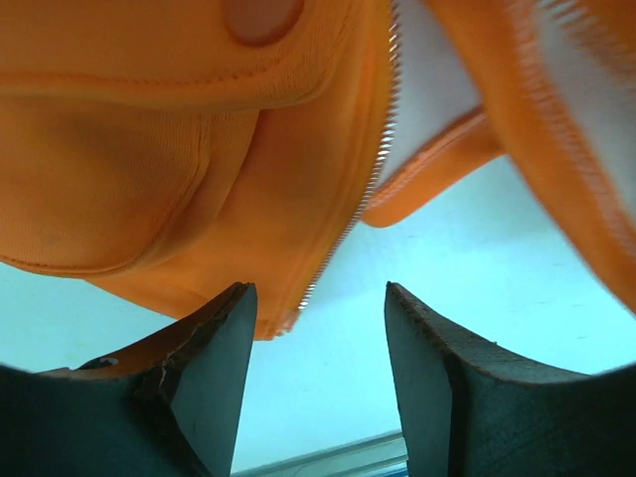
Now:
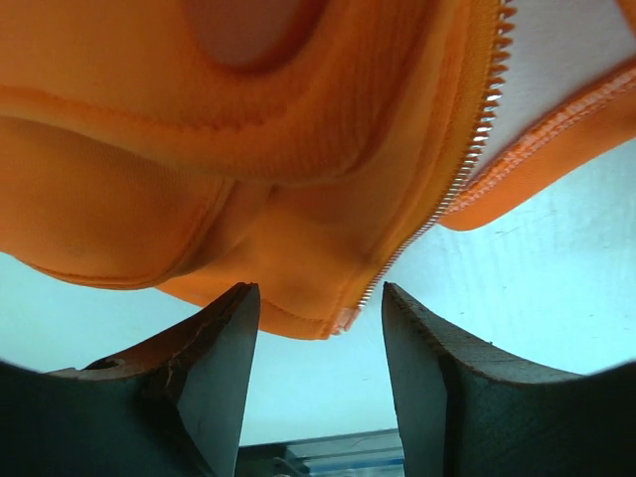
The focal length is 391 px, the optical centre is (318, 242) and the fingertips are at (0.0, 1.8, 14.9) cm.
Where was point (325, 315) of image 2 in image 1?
[270, 315]
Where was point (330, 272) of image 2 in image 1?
[275, 270]
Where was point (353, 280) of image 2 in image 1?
[295, 279]
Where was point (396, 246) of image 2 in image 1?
[332, 241]
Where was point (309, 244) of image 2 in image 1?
[257, 241]
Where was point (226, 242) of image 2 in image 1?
[193, 231]
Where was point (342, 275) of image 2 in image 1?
[286, 274]
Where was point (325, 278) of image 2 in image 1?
[271, 277]
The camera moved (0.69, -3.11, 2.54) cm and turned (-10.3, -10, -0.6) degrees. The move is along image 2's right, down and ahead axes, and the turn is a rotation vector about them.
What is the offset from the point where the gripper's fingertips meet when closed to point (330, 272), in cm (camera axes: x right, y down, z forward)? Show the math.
In image 1: (275, 270)
Lens distortion: small
With the camera's turn undone = (275, 270) rotated by (10.3, 10, 0.6) degrees = (344, 199)
Disparity in y = 199 - 272 = -73 px
Pixels from centre = 199 - 242 = -43 px
Depth = (focal length * move down - pixels from centre * move ahead) / disparity = (391 * (-3.11) - (-43) * 2.54) / (-73) = (-1216.01 - (-109.22)) / (-73) = -1106.79 / (-73) = 15.2 cm
Right of the camera = (x - centre x) * depth / focal length = (330 - 318) * 15.2 / 391 = 0.5 cm
Down from the camera = (y - centre y) * depth / focal length = (272 - 242) * 15.2 / 391 = 1.2 cm
Offset = (right, down, depth) - fingertips = (0.5, 1.2, 15.2) - (0.0, 1.8, 14.9) = (0.5, -0.6, 0.3) cm
Between the fingers? maybe
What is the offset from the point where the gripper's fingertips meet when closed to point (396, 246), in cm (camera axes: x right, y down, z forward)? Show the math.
In image 1: (332, 241)
Lens distortion: small
With the camera's turn undone = (332, 241) rotated by (10.3, 10, 0.6) degrees = (403, 169)
Disparity in y = 169 - 246 = -77 px
Pixels from centre = 169 - 242 = -73 px
Depth = (focal length * move down - pixels from centre * move ahead) / disparity = (391 * (-3.11) - (-73) * 2.54) / (-77) = (-1216.01 - (-185.42)) / (-77) = -1030.59 / (-77) = 13.4 cm
Right of the camera = (x - centre x) * depth / focal length = (396 - 318) * 13.4 / 391 = 2.7 cm
Down from the camera = (y - centre y) * depth / focal length = (246 - 242) * 13.4 / 391 = 0.1 cm
Offset = (right, down, depth) - fingertips = (2.7, 0.1, 13.4) - (0.0, 1.8, 14.9) = (2.7, -1.7, -1.5) cm
Between the fingers? no
